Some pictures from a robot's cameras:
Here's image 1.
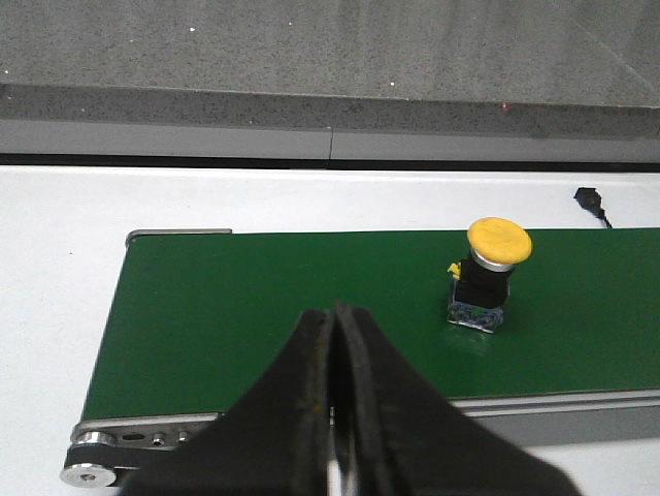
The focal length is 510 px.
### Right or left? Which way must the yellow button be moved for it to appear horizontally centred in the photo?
left

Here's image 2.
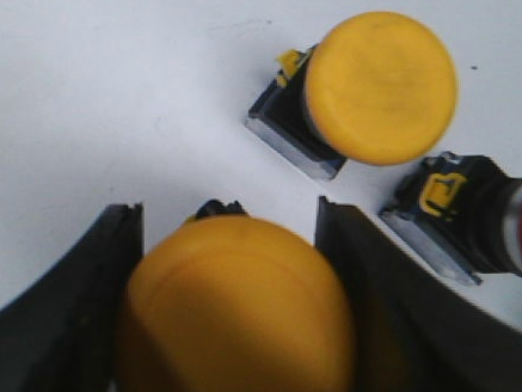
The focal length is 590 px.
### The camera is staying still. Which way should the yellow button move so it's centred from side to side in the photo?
left

